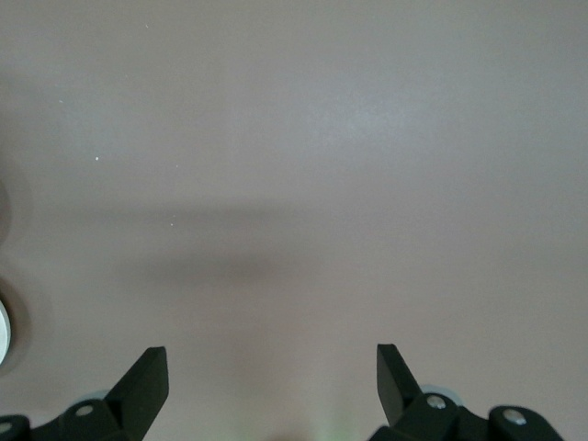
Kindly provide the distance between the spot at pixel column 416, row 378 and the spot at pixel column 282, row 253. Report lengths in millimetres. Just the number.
332
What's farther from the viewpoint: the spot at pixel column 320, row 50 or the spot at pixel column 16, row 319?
spot at pixel column 16, row 319
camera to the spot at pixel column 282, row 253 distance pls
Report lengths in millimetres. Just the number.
596
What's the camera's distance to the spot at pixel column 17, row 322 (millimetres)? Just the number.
626
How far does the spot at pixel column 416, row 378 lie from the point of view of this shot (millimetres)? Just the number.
634
